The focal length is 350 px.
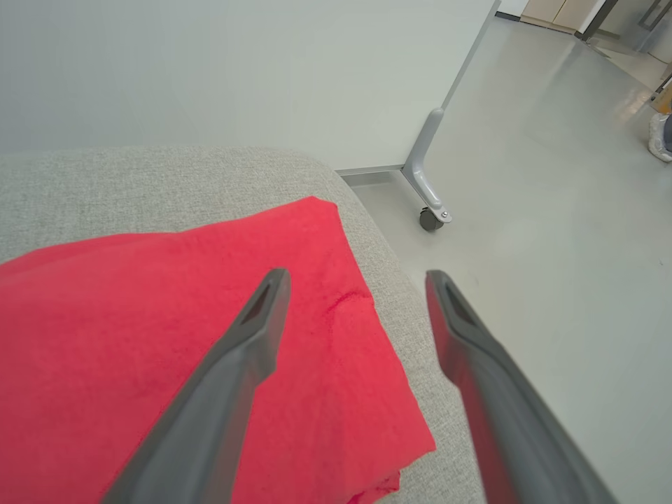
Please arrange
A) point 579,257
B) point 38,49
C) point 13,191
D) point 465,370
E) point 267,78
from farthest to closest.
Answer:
1. point 579,257
2. point 267,78
3. point 38,49
4. point 13,191
5. point 465,370

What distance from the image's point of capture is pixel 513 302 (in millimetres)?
784

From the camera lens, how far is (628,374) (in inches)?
28.95

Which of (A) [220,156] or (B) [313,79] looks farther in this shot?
(B) [313,79]

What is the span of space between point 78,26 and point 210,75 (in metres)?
0.17

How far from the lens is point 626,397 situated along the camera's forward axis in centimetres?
69.7

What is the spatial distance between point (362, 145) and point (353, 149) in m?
0.02

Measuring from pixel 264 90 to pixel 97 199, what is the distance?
0.40 meters

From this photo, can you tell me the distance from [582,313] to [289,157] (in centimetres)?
82.5

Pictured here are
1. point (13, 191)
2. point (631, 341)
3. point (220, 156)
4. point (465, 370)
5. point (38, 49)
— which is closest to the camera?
point (465, 370)

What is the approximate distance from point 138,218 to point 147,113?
363 millimetres

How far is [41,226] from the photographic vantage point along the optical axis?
0.23m

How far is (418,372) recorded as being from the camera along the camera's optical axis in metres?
0.22

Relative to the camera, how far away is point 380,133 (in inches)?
29.95

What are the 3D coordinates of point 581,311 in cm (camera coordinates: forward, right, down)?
(81.7, 59.4, 14.5)

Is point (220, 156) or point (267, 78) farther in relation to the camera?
point (267, 78)

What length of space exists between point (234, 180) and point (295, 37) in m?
0.35

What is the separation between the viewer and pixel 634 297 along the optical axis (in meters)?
0.89

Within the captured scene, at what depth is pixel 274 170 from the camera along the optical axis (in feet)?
1.11

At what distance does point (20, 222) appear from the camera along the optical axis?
223mm

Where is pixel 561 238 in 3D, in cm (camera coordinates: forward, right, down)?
(99.0, 65.9, -4.0)

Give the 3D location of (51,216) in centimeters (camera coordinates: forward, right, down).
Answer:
(23.2, -19.1, -2.4)

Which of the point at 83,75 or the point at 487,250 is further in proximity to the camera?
the point at 487,250
